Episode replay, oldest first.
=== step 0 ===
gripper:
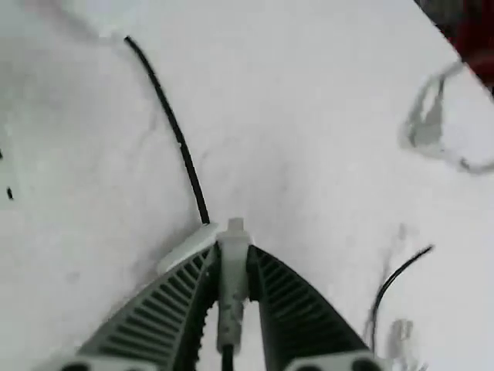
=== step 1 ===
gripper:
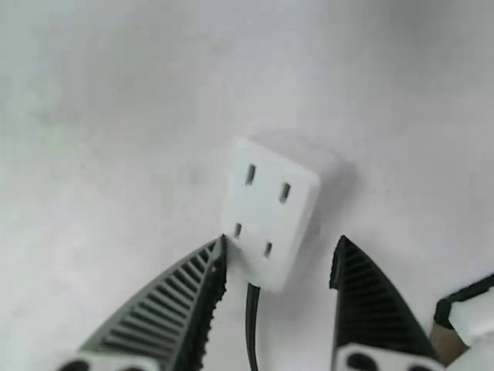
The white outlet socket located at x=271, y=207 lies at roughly 121 mm from the camera.
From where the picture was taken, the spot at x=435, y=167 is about 132 mm away.
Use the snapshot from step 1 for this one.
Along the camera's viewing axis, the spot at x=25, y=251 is 156 mm out.
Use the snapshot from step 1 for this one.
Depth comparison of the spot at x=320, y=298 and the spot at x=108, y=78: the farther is the spot at x=320, y=298.
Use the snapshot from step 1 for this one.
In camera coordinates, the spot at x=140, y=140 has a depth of 136 mm.
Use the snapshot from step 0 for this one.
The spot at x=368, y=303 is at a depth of 311 mm.
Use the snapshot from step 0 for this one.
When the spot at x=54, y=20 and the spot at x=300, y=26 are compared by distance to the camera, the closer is the spot at x=54, y=20.
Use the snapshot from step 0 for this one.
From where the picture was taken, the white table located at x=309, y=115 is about 306 mm away.
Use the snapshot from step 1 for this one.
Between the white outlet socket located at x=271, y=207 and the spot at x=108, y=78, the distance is 76 mm.
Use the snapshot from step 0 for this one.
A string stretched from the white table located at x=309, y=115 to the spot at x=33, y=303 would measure 244 mm.
